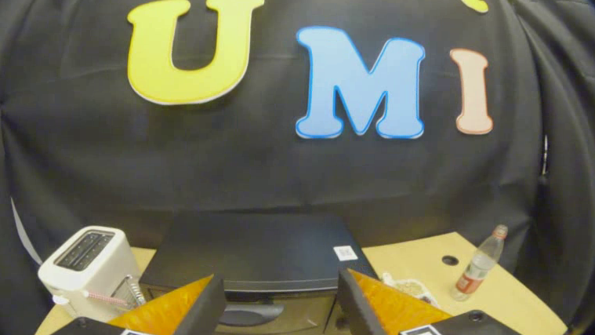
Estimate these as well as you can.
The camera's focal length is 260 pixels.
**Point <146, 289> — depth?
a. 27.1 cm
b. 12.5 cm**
a

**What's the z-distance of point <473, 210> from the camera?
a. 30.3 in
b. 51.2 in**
a

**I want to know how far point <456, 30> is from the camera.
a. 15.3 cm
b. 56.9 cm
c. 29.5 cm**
b

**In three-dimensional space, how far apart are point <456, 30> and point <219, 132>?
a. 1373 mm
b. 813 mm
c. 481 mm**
b

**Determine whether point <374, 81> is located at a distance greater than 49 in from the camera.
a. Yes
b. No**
b

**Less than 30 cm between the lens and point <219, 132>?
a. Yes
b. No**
b

